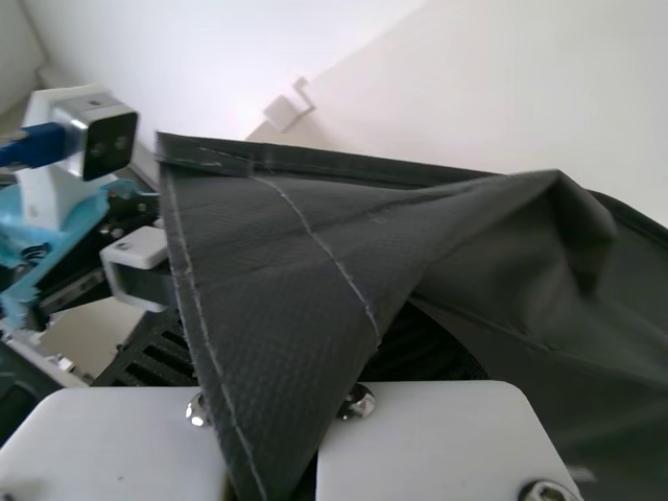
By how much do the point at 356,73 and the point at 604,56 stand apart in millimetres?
358

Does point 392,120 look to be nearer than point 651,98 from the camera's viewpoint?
No

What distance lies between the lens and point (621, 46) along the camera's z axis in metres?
0.411

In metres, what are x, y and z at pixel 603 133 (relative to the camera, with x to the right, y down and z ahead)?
(0.325, -0.141, 0.490)

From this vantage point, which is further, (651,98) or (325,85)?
(325,85)

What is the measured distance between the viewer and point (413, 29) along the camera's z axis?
1.845 feet

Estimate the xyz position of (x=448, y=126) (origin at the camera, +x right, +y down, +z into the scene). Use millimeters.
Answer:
(173, -188, 625)

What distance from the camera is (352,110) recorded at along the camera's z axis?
71.9 centimetres

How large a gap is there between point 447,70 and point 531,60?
0.118 metres

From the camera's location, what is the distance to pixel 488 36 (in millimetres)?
495

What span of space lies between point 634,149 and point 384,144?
36.7cm

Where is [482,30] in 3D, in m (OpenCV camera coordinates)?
(0.181, -0.268, 0.496)

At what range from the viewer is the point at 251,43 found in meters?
0.772

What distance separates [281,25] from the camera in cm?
70.1

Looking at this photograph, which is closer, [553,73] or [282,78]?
[553,73]

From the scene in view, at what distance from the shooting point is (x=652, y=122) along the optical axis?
44.3cm

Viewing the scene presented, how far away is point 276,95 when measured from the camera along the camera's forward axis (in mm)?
822

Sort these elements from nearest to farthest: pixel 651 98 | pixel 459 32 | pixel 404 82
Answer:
pixel 651 98
pixel 459 32
pixel 404 82

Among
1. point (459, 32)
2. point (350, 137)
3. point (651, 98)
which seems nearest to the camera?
point (651, 98)

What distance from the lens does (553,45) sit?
1.481ft

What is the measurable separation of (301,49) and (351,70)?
0.106 m

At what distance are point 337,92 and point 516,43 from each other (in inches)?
12.48

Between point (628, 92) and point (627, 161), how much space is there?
95mm
